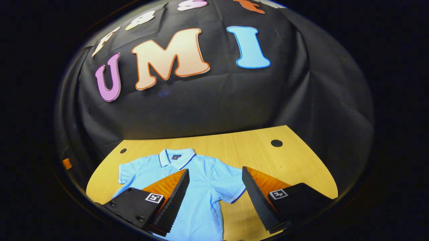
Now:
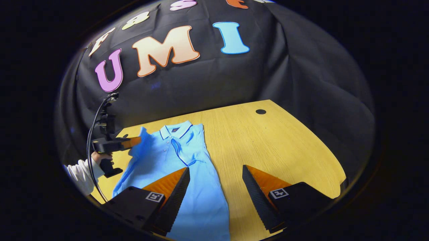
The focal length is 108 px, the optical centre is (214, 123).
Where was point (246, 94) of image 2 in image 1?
[261, 118]
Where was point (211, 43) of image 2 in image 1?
[224, 52]
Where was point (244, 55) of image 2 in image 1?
[264, 70]
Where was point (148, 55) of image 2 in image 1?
[149, 64]
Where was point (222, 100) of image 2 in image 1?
[233, 125]
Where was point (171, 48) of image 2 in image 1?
[175, 56]
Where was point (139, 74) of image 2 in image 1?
[137, 86]
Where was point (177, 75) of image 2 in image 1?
[182, 91]
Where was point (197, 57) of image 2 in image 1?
[206, 70]
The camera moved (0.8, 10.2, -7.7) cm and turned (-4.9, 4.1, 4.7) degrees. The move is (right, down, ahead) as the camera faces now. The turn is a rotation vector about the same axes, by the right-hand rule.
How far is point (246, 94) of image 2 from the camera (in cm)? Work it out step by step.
Match in image 1: (261, 118)
Lens distortion: too large to triangulate
Depth by eye ≈ 59.2 cm
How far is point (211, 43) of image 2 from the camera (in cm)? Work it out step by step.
Match in image 1: (224, 52)
Lens distortion: too large to triangulate
Depth by eye ≈ 40.9 cm
